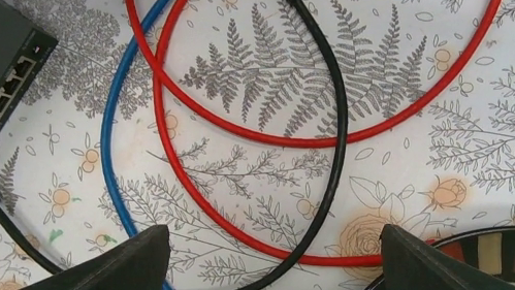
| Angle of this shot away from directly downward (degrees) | 13 |
